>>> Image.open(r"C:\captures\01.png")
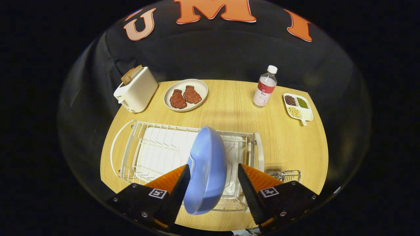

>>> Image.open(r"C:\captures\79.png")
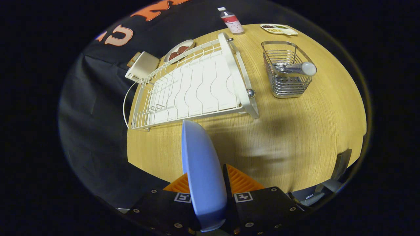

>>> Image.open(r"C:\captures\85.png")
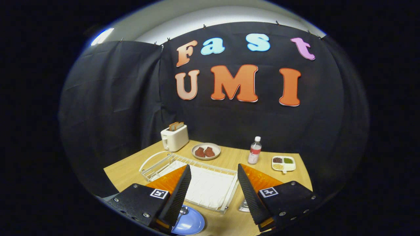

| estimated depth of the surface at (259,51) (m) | 0.51 |
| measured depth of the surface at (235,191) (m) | 0.34 |
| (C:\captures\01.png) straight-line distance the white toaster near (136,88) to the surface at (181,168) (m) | 0.39 |
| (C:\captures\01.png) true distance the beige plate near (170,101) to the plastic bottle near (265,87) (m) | 0.35 |
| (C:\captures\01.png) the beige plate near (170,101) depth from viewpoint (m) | 0.41 |
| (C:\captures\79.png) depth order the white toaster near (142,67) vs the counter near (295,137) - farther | white toaster |
